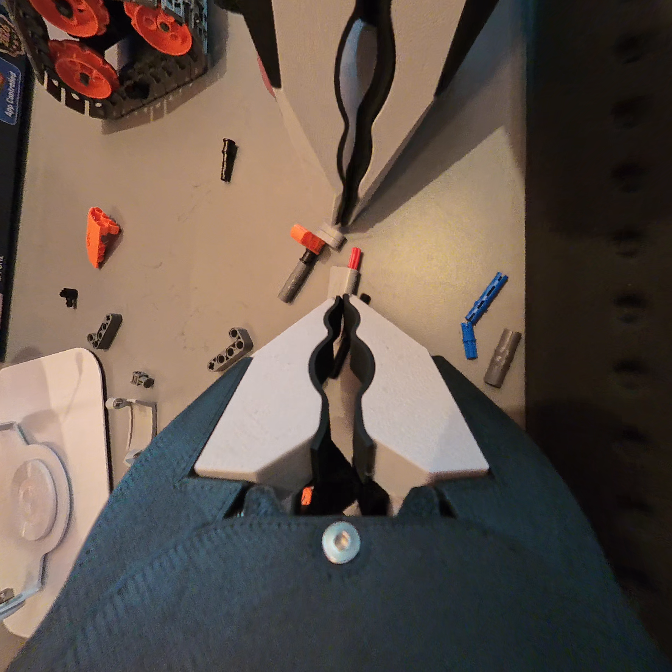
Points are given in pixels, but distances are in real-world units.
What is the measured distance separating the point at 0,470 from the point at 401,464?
15.65 inches

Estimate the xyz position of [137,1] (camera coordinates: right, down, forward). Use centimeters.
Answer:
(-10.5, -17.8, 16.2)

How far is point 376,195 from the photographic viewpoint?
0.155 m

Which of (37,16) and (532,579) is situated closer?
(532,579)

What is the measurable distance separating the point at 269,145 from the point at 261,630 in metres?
0.211

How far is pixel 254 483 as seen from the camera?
2.50 inches

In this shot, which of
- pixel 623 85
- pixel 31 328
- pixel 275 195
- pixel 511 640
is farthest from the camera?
pixel 31 328

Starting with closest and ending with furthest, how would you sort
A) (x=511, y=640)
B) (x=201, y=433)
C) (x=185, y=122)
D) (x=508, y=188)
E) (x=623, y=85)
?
(x=511, y=640) < (x=201, y=433) < (x=623, y=85) < (x=508, y=188) < (x=185, y=122)

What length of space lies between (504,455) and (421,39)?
126 mm

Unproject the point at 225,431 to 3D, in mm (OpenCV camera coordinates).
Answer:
(-26, 22, 73)

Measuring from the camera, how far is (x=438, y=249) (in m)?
0.142

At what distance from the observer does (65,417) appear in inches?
9.87

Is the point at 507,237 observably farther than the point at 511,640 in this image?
Yes

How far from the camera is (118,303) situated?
23.4 cm

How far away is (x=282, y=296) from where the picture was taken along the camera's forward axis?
0.168 metres

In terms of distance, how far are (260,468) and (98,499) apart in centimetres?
24.7

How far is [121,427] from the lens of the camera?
0.751ft

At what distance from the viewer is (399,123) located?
11.5cm

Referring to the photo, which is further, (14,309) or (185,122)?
(14,309)

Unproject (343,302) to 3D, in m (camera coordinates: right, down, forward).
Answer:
(0.003, -0.015, 0.131)

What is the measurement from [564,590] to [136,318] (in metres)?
0.260

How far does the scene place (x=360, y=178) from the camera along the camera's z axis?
130mm

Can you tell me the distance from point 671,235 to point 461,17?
9.6cm
